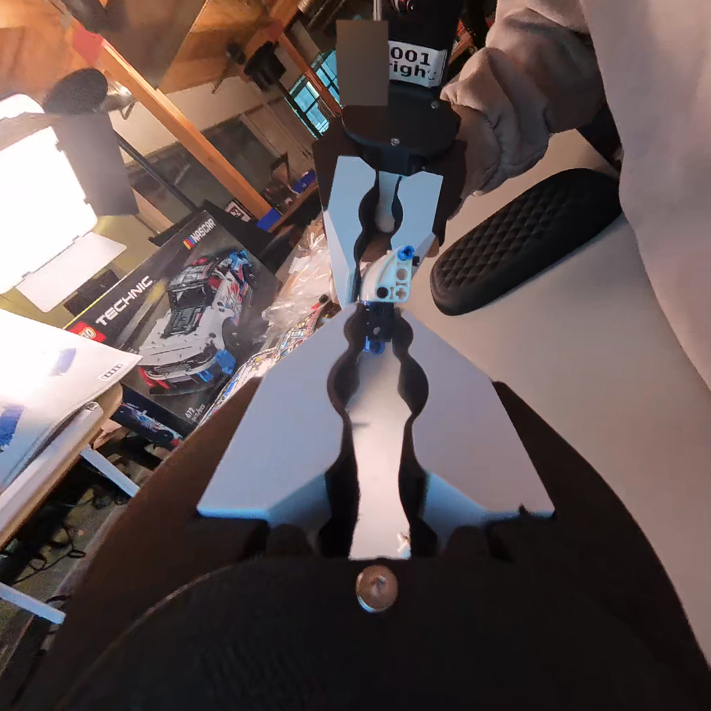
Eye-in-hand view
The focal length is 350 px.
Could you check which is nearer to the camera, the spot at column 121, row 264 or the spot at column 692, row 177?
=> The spot at column 692, row 177.
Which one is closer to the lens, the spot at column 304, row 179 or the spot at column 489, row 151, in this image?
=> The spot at column 489, row 151.
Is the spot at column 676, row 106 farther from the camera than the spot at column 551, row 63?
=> No.
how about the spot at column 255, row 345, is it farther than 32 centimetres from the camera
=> Yes.
